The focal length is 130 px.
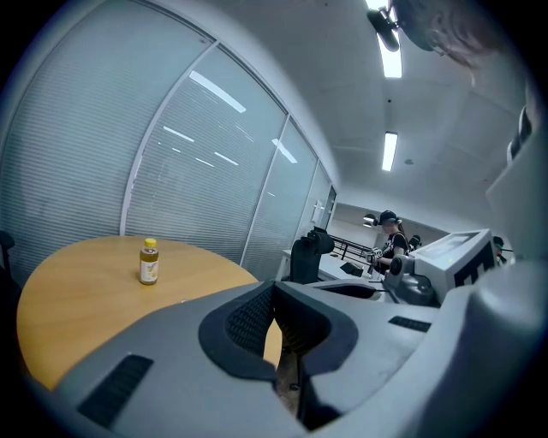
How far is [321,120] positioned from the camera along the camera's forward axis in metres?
1.962

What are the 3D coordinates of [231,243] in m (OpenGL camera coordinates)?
(-0.417, -0.235, -1.255)

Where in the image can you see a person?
[389,239]

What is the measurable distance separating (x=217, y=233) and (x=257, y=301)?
3.721 ft

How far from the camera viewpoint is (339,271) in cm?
128.2

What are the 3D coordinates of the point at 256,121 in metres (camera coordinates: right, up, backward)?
(-0.160, 0.949, -1.058)

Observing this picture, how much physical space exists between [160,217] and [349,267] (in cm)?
185.7

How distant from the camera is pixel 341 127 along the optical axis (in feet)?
7.609

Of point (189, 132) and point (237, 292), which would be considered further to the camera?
point (189, 132)

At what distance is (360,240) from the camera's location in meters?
3.811

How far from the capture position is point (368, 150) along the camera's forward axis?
233.8 centimetres

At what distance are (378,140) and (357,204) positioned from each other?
1856 mm

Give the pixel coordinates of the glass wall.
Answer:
(85, 171)

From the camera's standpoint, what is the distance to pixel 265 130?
117.2 cm

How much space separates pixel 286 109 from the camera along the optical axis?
125.1cm

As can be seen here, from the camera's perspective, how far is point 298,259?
81.0cm

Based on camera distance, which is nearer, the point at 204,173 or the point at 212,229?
the point at 204,173

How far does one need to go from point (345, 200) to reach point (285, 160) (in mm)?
2950

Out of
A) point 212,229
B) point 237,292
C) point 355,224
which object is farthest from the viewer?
point 355,224
